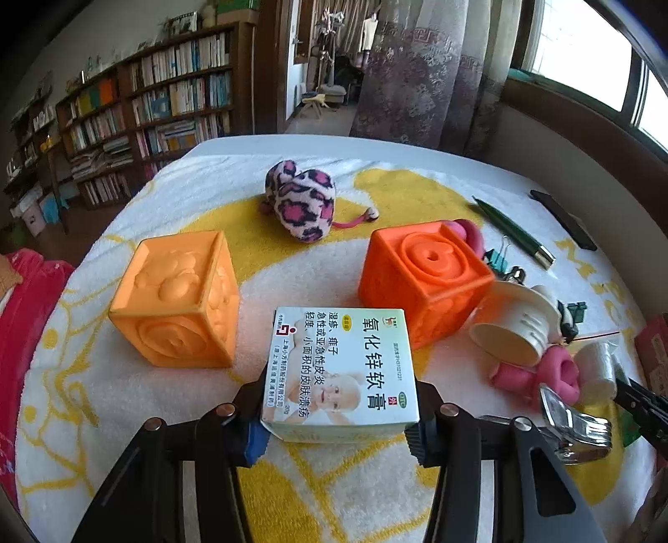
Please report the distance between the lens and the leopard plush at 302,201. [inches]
6.5 inches

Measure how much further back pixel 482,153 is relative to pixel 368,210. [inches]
19.5 inches

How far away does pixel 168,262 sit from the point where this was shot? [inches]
4.2 inches

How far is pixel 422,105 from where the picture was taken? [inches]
20.1 inches

